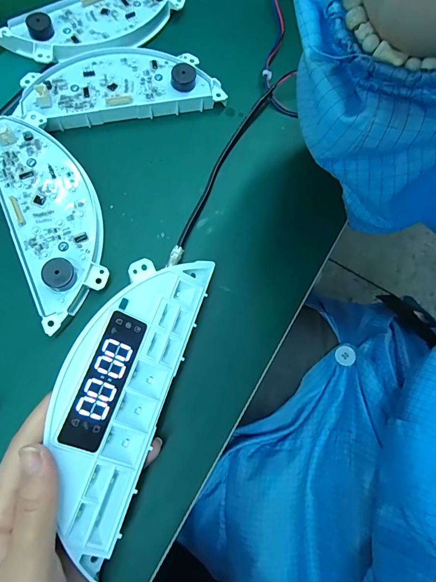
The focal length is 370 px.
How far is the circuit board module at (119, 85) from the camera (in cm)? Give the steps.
Endpoints: (12, 114), (220, 83)
Actual size ≈ 18.5 cm
Size in the image = sqrt((220 - 12)^2 + (114 - 83)^2) = 210 px
Distance from the camera = focal length * actual size / size in the image = 370 * 18.5 / 210 = 32.6 cm
